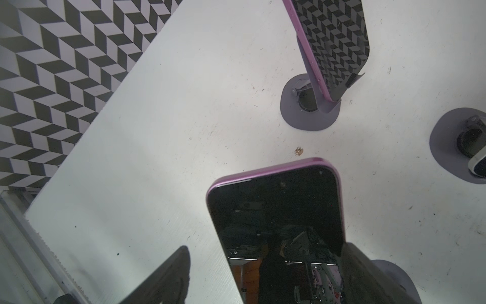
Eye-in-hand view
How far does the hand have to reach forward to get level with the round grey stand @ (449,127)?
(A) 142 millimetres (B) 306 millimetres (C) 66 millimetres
A
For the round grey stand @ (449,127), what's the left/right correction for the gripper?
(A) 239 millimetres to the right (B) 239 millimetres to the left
A
